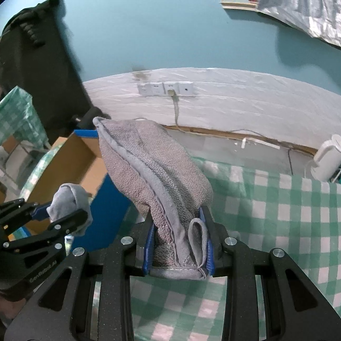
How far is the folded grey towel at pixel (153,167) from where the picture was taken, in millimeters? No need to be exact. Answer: About 125 millimeters
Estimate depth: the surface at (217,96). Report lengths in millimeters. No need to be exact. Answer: About 729 millimeters
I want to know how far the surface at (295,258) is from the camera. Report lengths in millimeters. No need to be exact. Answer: About 209 millimeters
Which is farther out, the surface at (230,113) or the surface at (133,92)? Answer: The surface at (133,92)
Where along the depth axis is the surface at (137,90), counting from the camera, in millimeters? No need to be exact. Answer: About 879 millimeters
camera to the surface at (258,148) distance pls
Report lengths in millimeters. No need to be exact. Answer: About 814 millimeters
